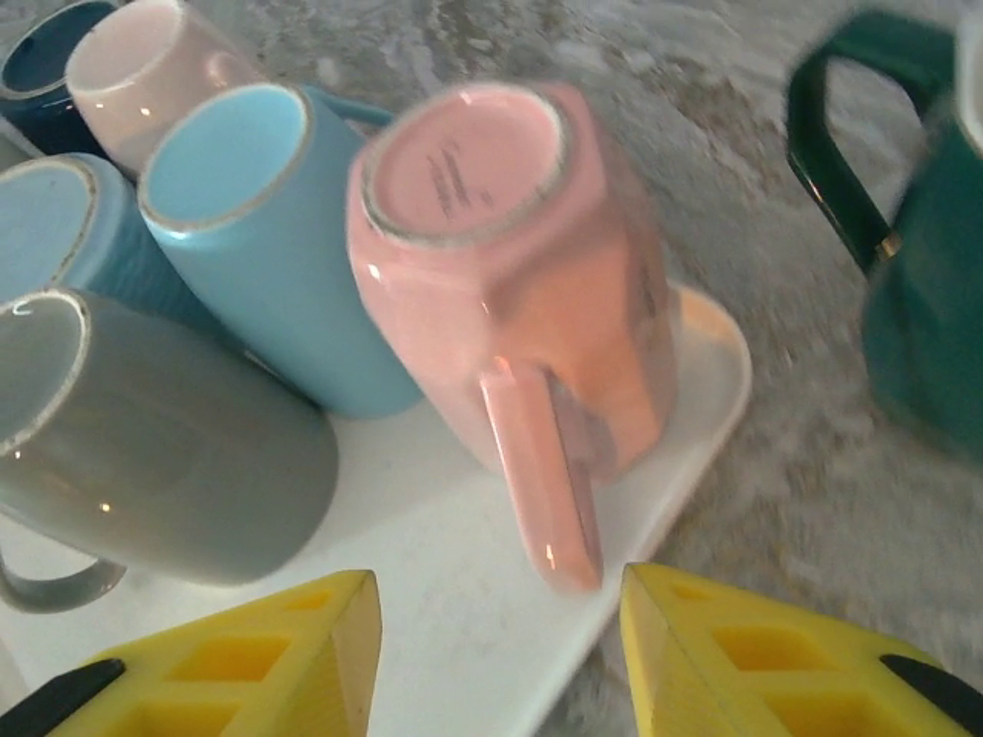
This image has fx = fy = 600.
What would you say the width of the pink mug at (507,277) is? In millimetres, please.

Around 66 millimetres.

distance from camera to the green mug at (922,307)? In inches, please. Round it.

Around 6 inches.

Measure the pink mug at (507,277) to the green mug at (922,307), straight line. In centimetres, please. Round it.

Around 10 centimetres.

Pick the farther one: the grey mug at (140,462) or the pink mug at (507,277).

The grey mug.

